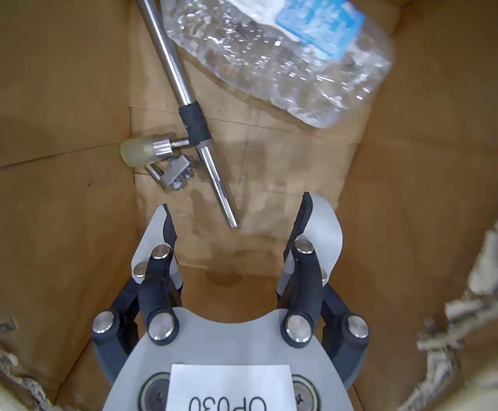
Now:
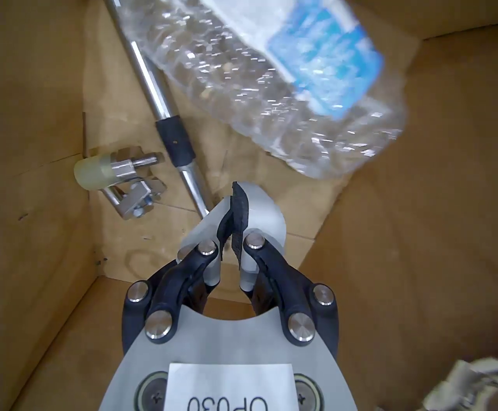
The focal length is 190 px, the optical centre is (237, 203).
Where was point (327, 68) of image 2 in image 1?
[322, 26]
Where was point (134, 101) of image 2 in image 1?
[169, 91]
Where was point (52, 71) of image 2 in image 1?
[110, 68]
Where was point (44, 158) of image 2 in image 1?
[104, 138]
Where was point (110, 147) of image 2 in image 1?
[151, 131]
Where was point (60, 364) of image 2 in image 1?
hidden
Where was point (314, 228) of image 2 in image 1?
[334, 190]
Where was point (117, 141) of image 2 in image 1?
[157, 127]
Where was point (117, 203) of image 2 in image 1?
[158, 178]
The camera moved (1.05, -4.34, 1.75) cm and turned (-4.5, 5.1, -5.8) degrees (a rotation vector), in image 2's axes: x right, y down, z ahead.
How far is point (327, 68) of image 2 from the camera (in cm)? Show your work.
Match in image 1: (322, 26)
Lens distortion: too large to triangulate
Depth: about 7.7 cm
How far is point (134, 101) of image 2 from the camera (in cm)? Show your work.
Match in image 1: (169, 91)
Lens distortion: small
Without the rotation = (169, 91) rotated by (4.5, -5.1, 5.8) degrees = (159, 57)
Disparity in y = 57 - 101 = -44 px
Pixels from centre = 57 - 203 = -146 px
Depth = (focal length * move down - pixels from centre * move ahead) / disparity = (190 * (-4.34) - (-146) * 1.75) / (-44) = (-824.6 - (-255.5)) / (-44) = -569.1 / (-44) = 12.9 cm
